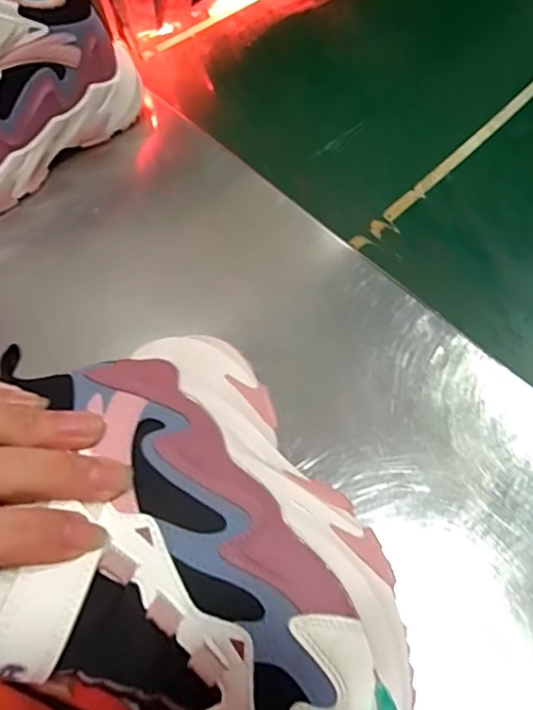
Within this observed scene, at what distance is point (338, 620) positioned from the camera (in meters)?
0.208

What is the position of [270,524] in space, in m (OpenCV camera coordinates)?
(0.004, 0.067, 0.228)

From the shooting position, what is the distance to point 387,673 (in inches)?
8.06

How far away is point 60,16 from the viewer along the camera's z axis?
0.402 meters

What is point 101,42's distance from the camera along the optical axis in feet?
1.391

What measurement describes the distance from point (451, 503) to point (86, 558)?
19.0cm

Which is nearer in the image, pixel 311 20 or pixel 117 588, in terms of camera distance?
pixel 117 588

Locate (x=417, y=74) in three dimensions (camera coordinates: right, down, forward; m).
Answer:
(0.273, -0.502, 0.928)

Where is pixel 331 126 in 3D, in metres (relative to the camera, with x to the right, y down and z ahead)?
(0.076, -0.254, 0.594)

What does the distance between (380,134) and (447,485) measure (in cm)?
56.2

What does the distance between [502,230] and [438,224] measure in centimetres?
5.4

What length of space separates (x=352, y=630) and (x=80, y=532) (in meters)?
0.102

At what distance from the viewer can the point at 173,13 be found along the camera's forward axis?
0.518m

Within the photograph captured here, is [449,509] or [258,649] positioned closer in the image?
[258,649]

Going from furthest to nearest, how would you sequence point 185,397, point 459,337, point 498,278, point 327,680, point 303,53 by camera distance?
1. point 303,53
2. point 498,278
3. point 459,337
4. point 185,397
5. point 327,680

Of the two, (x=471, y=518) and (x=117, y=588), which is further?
(x=471, y=518)

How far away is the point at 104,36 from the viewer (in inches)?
16.73

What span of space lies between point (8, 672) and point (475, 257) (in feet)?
1.268

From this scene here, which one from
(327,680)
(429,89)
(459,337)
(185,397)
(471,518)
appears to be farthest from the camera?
(429,89)

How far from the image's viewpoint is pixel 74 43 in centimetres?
41.4

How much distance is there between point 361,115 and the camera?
2.201 ft

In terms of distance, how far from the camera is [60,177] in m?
0.466

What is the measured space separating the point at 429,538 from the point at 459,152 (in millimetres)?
343
